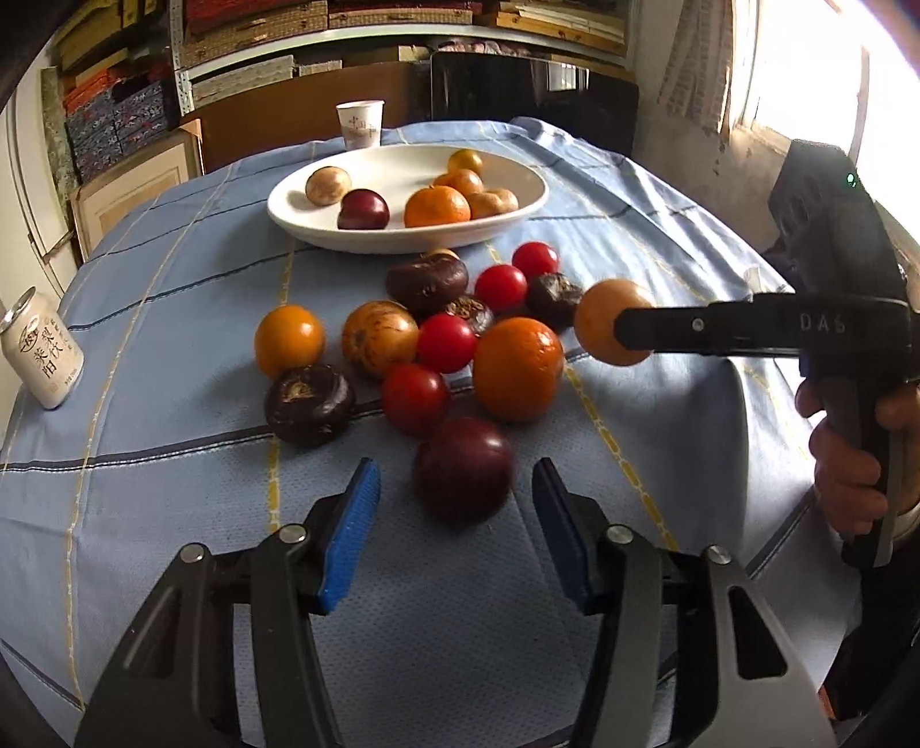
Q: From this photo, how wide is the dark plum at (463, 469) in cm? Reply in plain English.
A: Somewhere near 3.8 cm.
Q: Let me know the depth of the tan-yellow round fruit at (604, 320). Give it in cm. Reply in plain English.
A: The depth is 15.4 cm.
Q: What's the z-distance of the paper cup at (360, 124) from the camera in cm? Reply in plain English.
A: Depth: 41.2 cm.
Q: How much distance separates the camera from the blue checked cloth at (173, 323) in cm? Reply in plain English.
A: About 20.8 cm from the camera.
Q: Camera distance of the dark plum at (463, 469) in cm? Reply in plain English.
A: Estimated at 11.2 cm.
